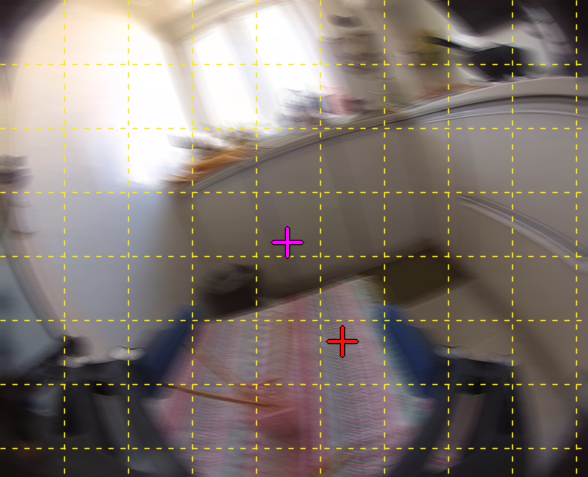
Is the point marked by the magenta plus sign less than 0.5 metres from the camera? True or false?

false

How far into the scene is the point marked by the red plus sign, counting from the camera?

0.454 metres

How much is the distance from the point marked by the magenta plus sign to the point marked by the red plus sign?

0.724 metres

